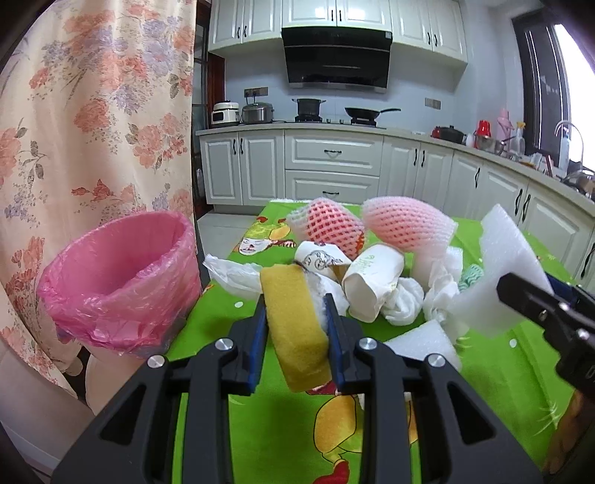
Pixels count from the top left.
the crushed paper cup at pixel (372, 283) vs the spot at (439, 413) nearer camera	The spot at (439, 413).
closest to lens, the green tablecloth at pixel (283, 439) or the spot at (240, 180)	The green tablecloth at pixel (283, 439).
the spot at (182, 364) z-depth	70 mm.
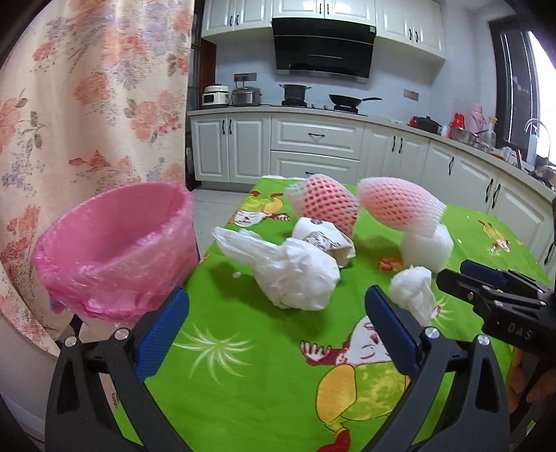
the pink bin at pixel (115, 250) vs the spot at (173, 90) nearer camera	The pink bin at pixel (115, 250).
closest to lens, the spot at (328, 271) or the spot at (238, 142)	The spot at (328, 271).
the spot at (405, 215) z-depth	222 mm.
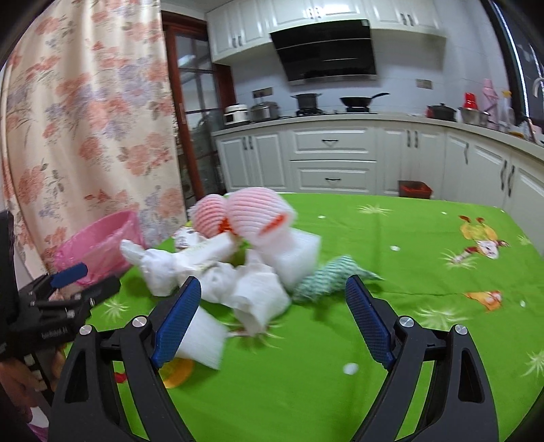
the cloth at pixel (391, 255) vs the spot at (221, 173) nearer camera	The cloth at pixel (391, 255).
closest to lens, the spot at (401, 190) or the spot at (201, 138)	The spot at (401, 190).
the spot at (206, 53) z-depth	1762 mm.
